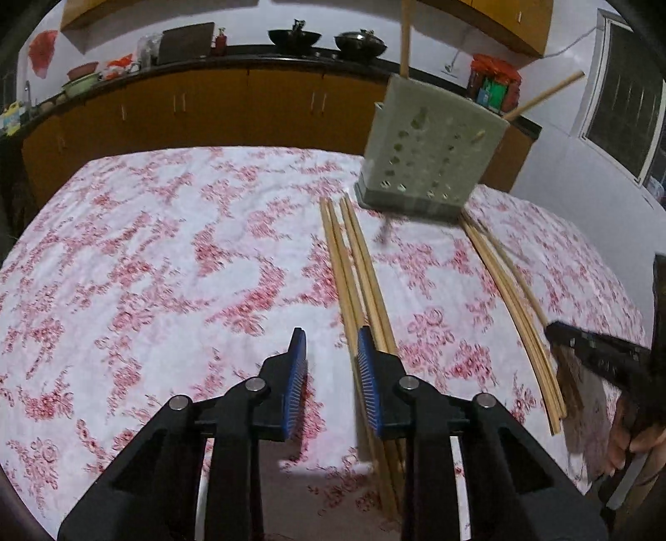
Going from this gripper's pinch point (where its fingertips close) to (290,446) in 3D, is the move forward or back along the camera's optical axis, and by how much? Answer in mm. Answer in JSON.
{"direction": "back", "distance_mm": 23}

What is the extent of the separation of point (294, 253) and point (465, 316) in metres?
0.148

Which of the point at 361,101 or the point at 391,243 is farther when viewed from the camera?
the point at 361,101

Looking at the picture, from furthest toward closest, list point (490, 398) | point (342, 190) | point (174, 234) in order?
1. point (342, 190)
2. point (174, 234)
3. point (490, 398)

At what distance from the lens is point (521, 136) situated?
4.166ft

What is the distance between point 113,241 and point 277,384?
0.214 m

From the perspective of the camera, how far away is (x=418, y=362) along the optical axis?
0.509 ft

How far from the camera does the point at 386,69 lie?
4.640 feet

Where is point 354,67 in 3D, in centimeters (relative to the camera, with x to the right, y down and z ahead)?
(11.0, -103.1, 100.2)

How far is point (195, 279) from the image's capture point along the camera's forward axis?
0.167 m

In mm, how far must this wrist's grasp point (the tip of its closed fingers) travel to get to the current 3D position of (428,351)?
76

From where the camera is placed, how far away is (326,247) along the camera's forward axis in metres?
0.214

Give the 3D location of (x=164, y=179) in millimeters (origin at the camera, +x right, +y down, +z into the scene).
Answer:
(-206, -112, 253)

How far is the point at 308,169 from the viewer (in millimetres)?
311

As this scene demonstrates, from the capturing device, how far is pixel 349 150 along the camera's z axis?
136.6cm

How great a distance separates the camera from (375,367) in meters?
0.091

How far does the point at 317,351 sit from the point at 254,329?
0.042 m

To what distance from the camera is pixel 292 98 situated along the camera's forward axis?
3.621 feet

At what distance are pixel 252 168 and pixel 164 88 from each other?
1318 mm

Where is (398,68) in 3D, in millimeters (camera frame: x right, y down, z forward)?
(482, -1476, 1410)

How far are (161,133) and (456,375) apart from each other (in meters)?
1.663

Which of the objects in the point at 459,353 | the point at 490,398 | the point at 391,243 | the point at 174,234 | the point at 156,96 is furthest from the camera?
the point at 156,96

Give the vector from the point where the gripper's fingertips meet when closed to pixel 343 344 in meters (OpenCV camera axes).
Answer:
(0.007, 0.012, 0.025)

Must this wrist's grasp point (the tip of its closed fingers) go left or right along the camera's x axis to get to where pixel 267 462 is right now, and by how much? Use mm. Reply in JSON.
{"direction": "left", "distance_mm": 32}

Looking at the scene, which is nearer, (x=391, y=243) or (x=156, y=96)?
(x=391, y=243)

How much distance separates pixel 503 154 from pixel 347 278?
1.889 m

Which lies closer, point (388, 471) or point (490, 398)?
point (490, 398)
